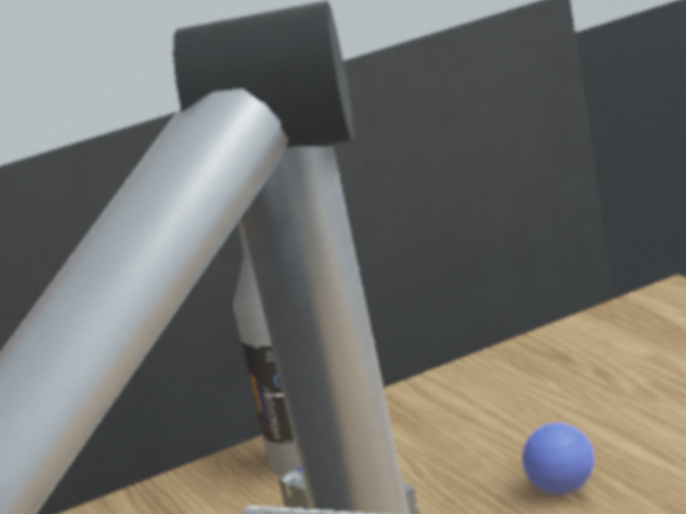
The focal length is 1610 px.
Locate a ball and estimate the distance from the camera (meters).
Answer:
(557, 458), 1.496 meters

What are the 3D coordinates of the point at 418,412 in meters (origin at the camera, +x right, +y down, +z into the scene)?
(0.081, 0.169, 1.756)

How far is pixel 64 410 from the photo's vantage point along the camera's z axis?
80.9 centimetres

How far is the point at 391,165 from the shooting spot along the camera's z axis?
1.959 metres

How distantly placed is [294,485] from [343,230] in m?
0.583

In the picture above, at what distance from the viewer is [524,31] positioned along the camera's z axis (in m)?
2.003

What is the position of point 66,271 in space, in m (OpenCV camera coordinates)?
(-0.146, 0.008, 0.844)

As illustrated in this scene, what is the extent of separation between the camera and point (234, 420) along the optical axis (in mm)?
1939

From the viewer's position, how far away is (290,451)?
1652mm

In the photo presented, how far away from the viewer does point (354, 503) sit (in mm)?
1019

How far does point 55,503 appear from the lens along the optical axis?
185.5cm

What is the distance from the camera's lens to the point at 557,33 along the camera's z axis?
2025 mm
